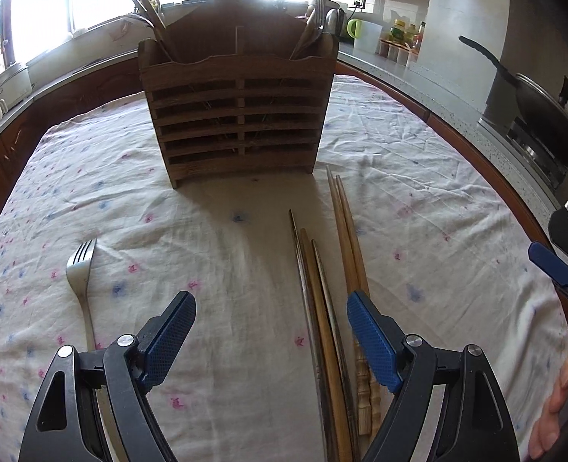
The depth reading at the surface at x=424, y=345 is 68 mm.
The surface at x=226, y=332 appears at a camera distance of 130 mm.
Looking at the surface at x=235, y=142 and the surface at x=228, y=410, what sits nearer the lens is the surface at x=228, y=410.
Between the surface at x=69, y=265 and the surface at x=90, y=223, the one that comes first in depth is the surface at x=69, y=265.
